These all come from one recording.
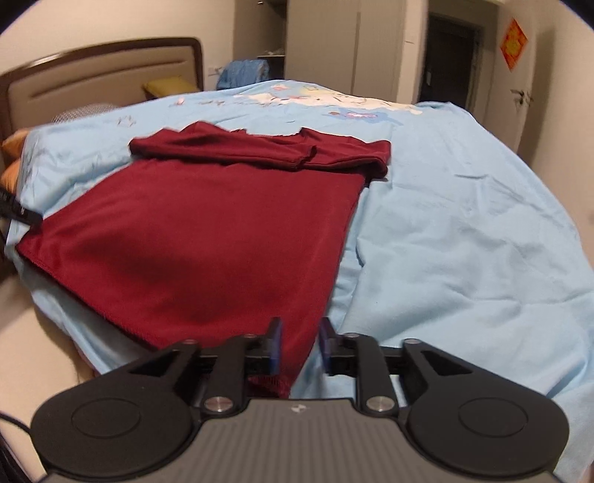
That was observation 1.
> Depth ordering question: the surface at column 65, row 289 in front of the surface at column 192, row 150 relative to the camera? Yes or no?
Yes.
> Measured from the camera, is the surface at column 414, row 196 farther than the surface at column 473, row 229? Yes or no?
Yes.
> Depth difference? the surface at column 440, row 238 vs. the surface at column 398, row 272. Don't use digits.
Two inches.
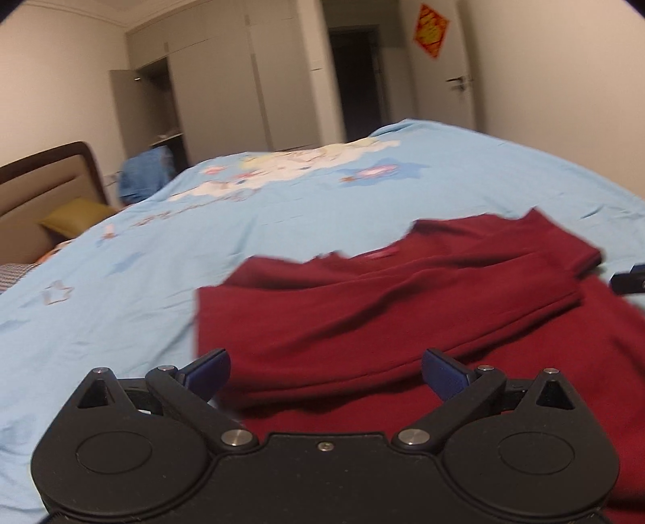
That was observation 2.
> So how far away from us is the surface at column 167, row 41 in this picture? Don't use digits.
Seventy-eight inches.
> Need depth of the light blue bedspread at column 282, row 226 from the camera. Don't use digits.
Twenty-one inches.
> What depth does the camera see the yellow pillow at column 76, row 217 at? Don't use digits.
Forty-six inches.
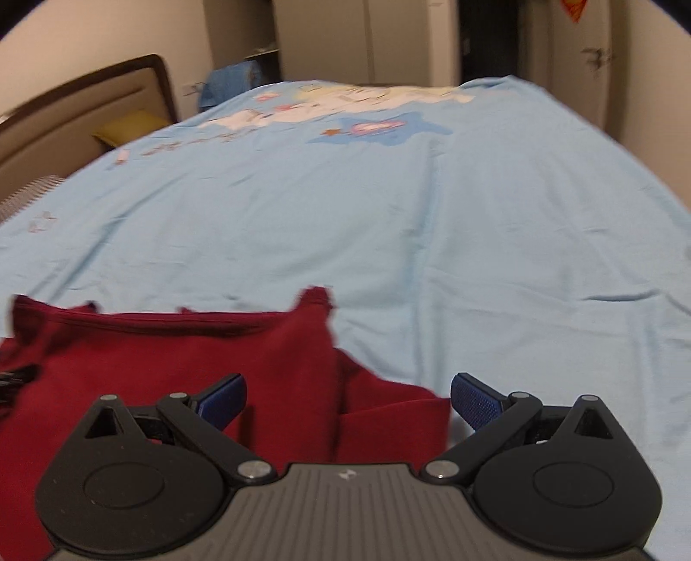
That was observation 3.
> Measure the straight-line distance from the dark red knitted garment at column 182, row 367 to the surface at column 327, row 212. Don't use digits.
Nine inches.
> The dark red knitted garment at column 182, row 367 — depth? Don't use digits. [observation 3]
Seven inches.
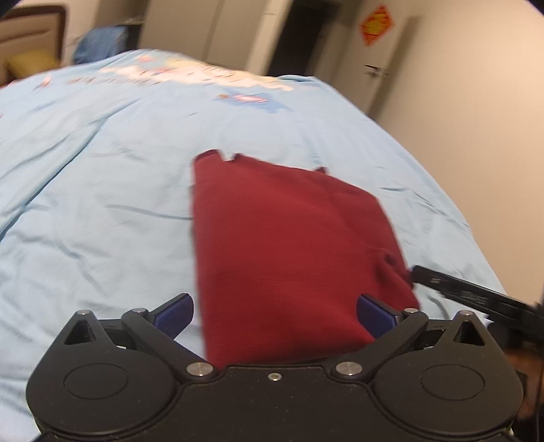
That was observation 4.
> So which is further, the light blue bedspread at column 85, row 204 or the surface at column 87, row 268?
The light blue bedspread at column 85, row 204.
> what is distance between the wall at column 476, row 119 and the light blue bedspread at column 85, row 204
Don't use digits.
Eighty-one inches.
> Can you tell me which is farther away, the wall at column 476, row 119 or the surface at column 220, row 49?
The surface at column 220, row 49.
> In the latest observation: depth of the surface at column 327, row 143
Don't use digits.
Twenty-four inches.
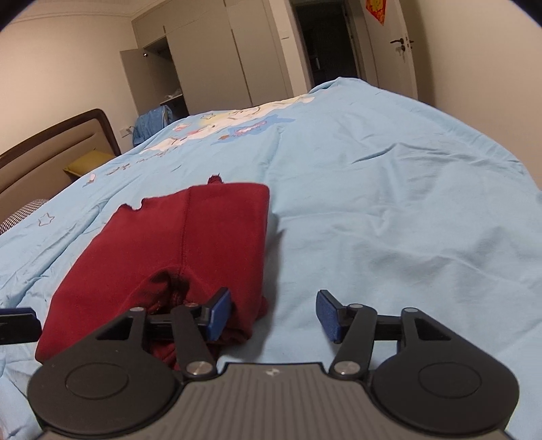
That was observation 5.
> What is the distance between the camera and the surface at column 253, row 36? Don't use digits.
Eighty-five inches.
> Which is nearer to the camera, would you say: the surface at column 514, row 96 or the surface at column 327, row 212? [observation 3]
The surface at column 327, row 212.
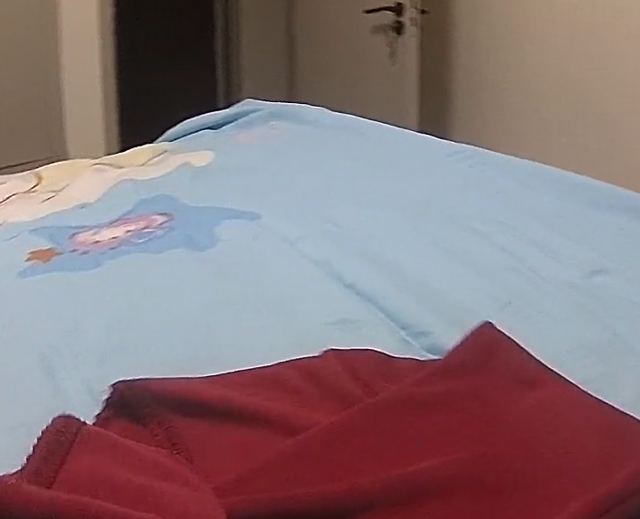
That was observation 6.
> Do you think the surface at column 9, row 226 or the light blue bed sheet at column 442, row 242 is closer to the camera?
The light blue bed sheet at column 442, row 242.
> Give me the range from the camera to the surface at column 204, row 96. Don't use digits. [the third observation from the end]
Twenty-seven inches.
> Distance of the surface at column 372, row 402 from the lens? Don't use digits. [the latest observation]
Twelve inches.
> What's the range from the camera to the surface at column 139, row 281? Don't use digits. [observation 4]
Eight inches.
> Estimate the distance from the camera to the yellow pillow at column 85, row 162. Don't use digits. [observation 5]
Fifty-nine inches.
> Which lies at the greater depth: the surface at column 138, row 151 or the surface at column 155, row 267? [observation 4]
The surface at column 138, row 151.
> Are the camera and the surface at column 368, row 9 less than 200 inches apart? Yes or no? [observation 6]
Yes.
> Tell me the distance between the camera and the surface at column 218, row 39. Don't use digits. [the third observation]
Seventy-eight inches.
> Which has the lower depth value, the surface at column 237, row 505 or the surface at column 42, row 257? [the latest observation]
The surface at column 237, row 505.
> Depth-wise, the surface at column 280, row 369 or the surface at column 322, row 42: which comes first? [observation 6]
The surface at column 280, row 369.
